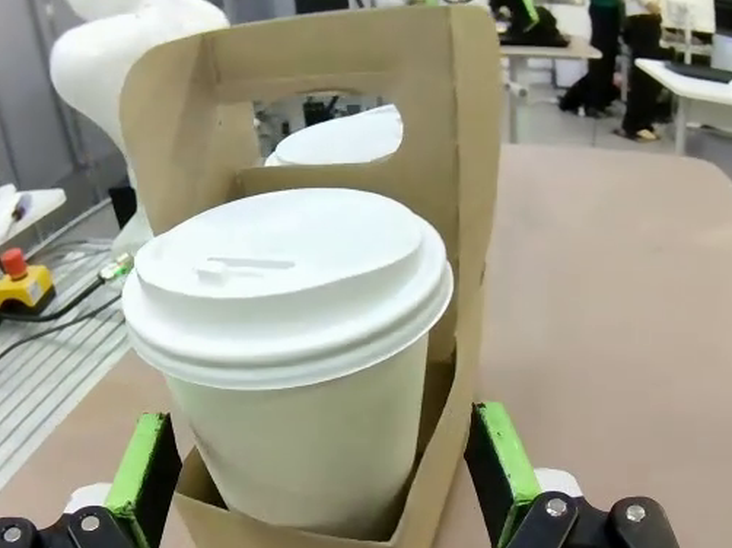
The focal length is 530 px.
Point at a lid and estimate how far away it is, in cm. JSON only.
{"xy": [282, 289], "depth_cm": 10.9}
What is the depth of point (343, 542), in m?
0.145
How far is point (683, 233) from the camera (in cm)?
44.2
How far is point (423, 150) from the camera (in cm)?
17.6
